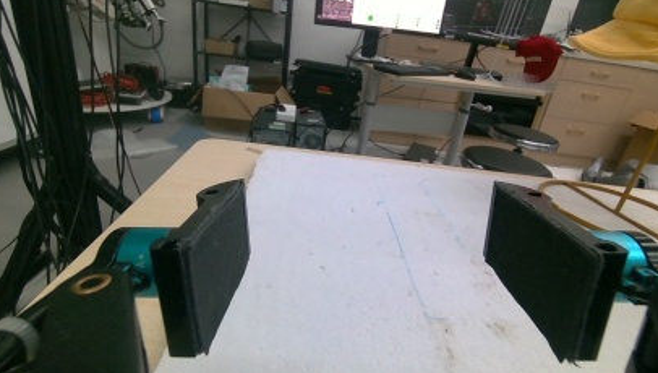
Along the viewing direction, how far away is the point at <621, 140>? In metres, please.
2.720 metres
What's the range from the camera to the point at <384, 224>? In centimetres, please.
29.8 centimetres
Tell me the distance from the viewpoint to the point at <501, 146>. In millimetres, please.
2668 millimetres
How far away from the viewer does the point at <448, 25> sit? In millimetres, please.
1727 millimetres
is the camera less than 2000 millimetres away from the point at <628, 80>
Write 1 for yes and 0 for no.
0
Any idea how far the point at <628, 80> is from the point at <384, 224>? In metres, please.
3.207 metres
